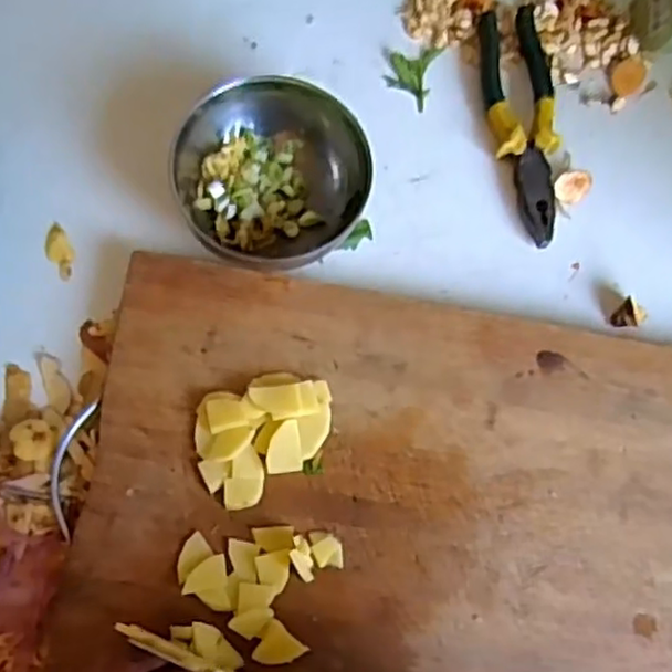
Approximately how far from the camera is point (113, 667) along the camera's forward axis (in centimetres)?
41.4

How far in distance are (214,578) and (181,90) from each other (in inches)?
15.63

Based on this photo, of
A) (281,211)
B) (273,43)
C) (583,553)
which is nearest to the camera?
(583,553)

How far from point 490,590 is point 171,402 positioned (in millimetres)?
264

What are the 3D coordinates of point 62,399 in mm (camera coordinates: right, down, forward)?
(-206, 50, 537)

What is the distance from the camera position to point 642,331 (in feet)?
1.995

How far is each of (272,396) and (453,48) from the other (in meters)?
0.344

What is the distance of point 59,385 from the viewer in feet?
1.782

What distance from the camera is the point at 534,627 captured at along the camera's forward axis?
50.1 centimetres

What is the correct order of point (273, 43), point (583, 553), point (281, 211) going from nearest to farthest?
point (583, 553) → point (281, 211) → point (273, 43)

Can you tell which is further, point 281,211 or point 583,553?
point 281,211

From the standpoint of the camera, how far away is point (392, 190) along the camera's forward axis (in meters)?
0.631

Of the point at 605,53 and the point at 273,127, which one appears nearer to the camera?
the point at 273,127

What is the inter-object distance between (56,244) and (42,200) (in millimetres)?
38

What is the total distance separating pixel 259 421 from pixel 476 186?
0.881 feet

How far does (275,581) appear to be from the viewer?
48.4 centimetres

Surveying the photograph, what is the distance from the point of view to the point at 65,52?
2.066ft

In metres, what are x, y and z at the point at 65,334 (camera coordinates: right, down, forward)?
(-0.208, 0.002, 0.557)

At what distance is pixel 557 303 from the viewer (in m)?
0.614

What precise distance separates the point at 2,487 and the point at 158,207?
253 millimetres

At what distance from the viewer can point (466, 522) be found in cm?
52.4

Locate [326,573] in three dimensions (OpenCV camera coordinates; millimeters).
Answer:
(-7, 168, 495)
